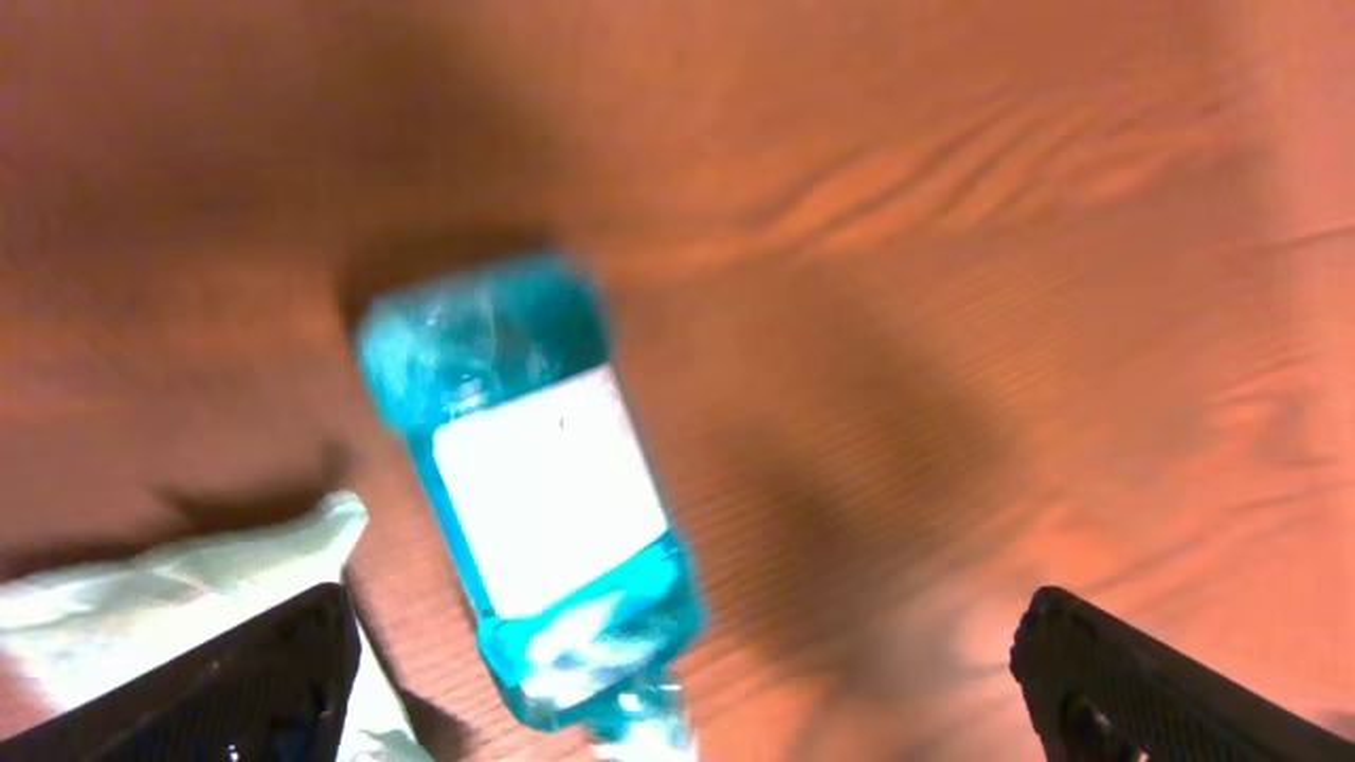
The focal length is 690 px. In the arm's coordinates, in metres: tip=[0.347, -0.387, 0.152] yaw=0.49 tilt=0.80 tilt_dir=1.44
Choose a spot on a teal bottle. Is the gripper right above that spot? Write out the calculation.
Teal bottle: pixel (481, 341)
Going straight down, the gripper lands at: (459, 554)
Error right in the image ≈ -0.001 m
Error up in the image ≈ 0.063 m
Image right, in the arm's axes = (cos(yaw), sin(yaw)) = (cos(0.49), sin(0.49)) = (0.882, 0.471)
Image up, in the arm's axes = (-sin(yaw), cos(yaw)) = (-0.471, 0.882)
Move = error right × image right + error up × image up = -0.001 × (0.882, 0.471) + 0.063 × (-0.471, 0.882) = (-0.031, 0.055) m
New position = tip + move = (0.347, -0.387) + (-0.031, 0.055) = (0.316, -0.332) m
Length of the move = √((-0.031)² + 0.055²) = 0.063 m
Lined up (within 0.02 m)? 0.063 ≥ 0.02, so no
